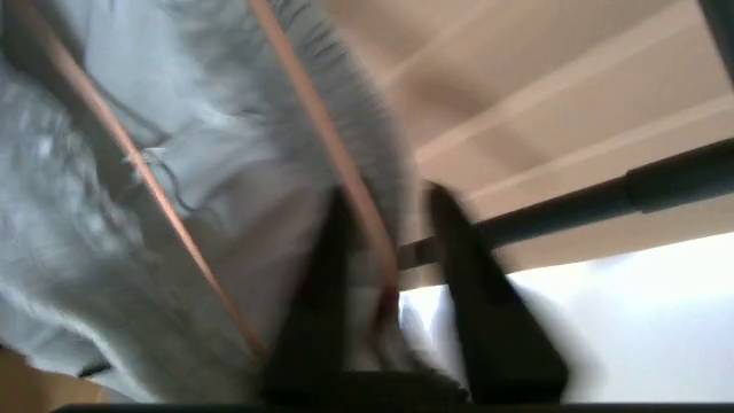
Estimate how far from the lens pixel (460, 172) is. In centimetres, please. Return JSON.

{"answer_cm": 66.8}

